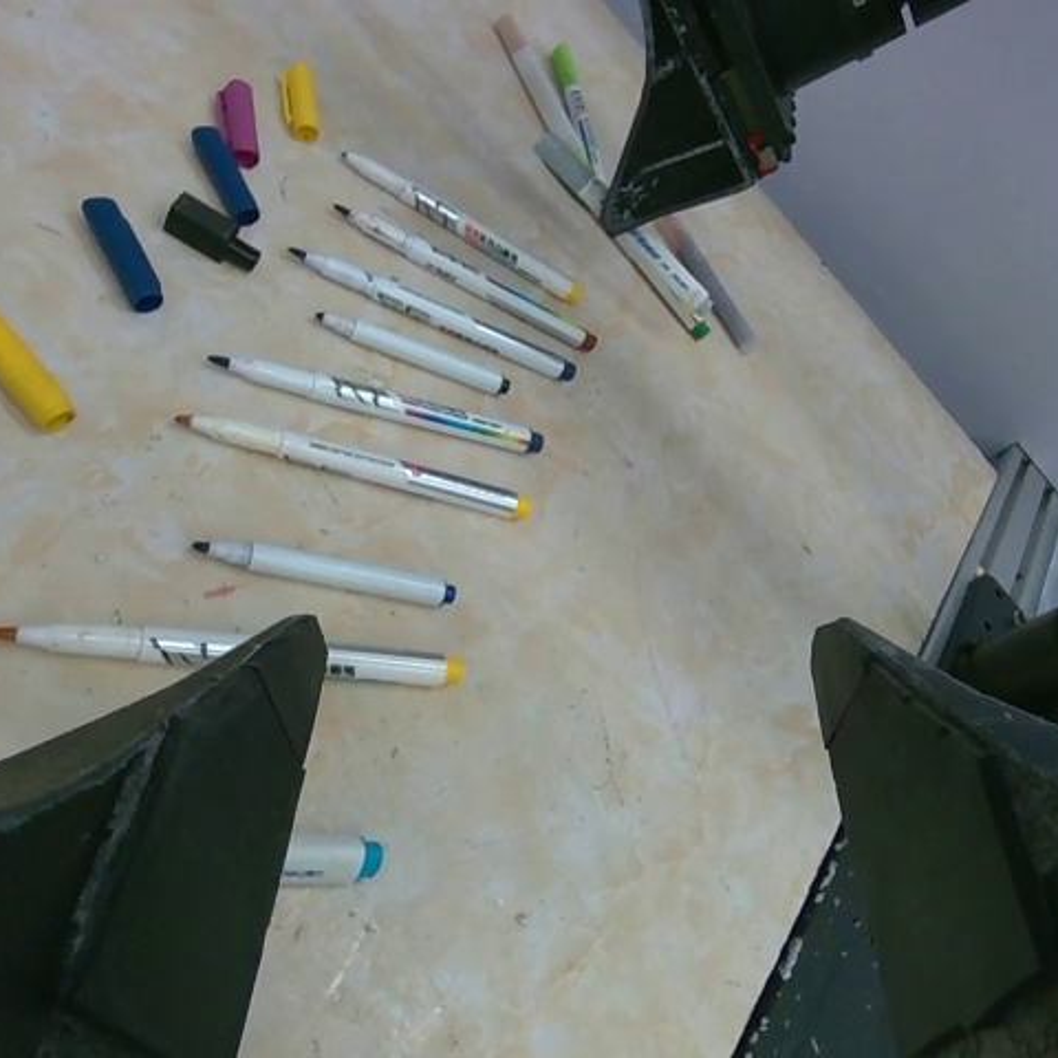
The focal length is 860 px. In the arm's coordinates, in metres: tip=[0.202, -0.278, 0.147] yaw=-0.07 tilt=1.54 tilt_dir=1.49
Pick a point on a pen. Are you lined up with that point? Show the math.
Pen: pixel (300, 450)
Going straight down, the gripper lands at: (325, 841)
Gap right in the picture ≈ -0.034 m
Gap up in the picture ≈ 0.125 m
Picture right, in the arm's axes = (cos(yaw), sin(yaw)) = (cos(-0.07), sin(-0.07)) = (0.998, -0.070)
Picture up, in the arm's axes = (-sin(yaw), cos(yaw)) = (0.070, 0.998)
Move = gap right * picture right + gap up * picture up = -0.034 * (0.998, -0.070) + 0.125 * (0.070, 0.998) = (-0.025, 0.127) m
Target = tip + move = (0.202, -0.278) + (-0.025, 0.127) = (0.177, -0.151) m
Length of the move = sqrt((-0.025)^2 + 0.127^2) = 0.129 m
Lined up (within 0.02 m)? 0.129 >= 0.02, so no
